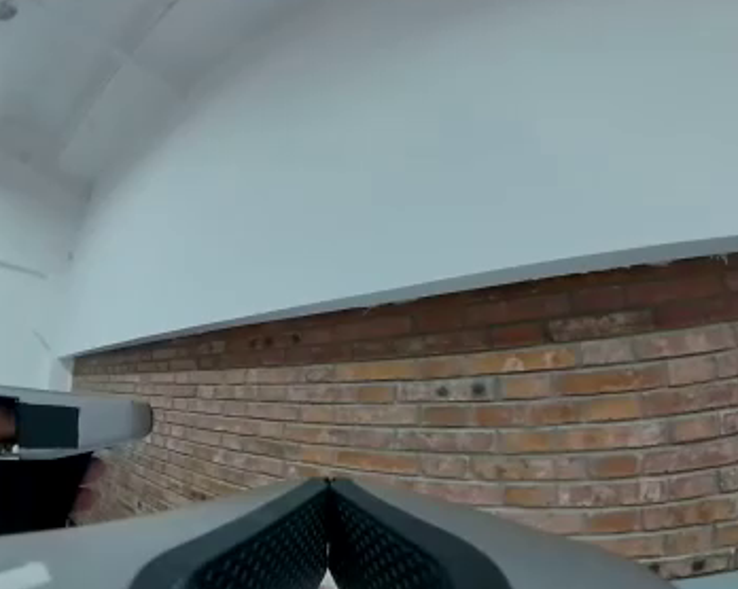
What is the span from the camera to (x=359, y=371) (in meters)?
0.838

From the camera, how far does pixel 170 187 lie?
4.687ft

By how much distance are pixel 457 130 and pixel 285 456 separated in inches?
40.00

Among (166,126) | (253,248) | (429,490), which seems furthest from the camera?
(166,126)

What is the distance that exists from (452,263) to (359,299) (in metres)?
0.241

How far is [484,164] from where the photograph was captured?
27.29 inches

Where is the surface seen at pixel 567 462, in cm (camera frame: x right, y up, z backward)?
(42.3, -33.9, -56.3)

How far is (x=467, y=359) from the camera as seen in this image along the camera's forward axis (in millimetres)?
725

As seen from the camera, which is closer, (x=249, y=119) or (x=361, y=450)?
(x=361, y=450)

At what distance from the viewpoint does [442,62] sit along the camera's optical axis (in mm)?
843

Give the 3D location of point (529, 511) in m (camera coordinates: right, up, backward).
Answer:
(0.354, -0.452, -0.559)

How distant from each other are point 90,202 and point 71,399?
11.494ft

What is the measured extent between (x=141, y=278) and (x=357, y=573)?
1659 millimetres

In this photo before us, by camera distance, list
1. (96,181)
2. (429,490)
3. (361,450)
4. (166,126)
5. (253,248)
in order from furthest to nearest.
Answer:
1. (96,181)
2. (166,126)
3. (253,248)
4. (361,450)
5. (429,490)

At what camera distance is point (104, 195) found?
6.966ft

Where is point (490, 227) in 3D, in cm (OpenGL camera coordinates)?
(25.2, 14.0, -64.6)

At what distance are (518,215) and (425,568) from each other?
0.677m

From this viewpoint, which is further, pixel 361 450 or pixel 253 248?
pixel 253 248

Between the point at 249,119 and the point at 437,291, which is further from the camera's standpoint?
the point at 249,119

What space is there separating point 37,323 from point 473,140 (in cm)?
319.6

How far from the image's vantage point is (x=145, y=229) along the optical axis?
1.444m

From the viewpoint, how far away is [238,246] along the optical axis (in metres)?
1.004

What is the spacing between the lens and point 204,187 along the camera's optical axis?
1241 millimetres
